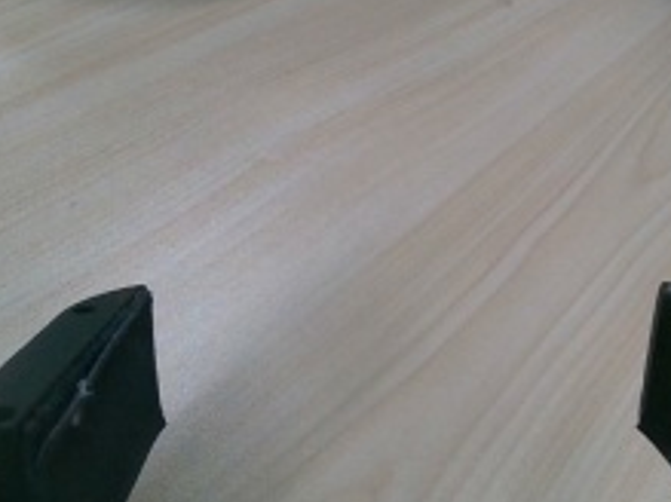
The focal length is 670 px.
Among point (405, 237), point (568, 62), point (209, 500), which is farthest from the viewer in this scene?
point (568, 62)

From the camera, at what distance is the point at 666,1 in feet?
0.943

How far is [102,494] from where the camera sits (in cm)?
7.8

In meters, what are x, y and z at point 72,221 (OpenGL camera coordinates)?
(-0.059, 0.006, -0.149)

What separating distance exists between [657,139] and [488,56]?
0.221ft

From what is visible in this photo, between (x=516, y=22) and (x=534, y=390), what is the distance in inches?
5.53

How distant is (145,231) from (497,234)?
0.096m

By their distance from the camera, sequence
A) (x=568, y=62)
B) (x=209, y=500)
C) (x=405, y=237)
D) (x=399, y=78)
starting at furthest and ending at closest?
(x=568, y=62)
(x=399, y=78)
(x=405, y=237)
(x=209, y=500)

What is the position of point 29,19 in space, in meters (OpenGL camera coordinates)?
(-0.078, 0.059, -0.172)

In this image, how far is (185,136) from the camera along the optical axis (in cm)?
17.0

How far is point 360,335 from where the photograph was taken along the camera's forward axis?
15.8 centimetres

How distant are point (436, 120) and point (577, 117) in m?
0.057

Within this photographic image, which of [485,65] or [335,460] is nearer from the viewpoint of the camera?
[335,460]

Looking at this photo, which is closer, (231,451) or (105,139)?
(231,451)

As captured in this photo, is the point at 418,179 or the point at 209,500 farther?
the point at 418,179

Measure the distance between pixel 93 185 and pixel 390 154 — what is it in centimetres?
8.1

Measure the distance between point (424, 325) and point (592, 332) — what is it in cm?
5.1

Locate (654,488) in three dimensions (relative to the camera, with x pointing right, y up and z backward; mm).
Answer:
(80, -59, -162)

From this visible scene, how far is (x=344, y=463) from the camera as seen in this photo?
0.462ft

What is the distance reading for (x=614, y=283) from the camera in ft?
0.633

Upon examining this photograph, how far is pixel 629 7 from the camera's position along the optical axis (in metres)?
0.274

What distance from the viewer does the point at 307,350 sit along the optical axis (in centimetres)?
15.1

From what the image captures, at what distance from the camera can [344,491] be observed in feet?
0.452
